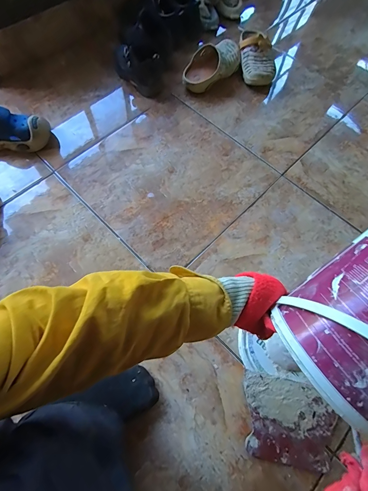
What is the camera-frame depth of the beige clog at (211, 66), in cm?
76.7
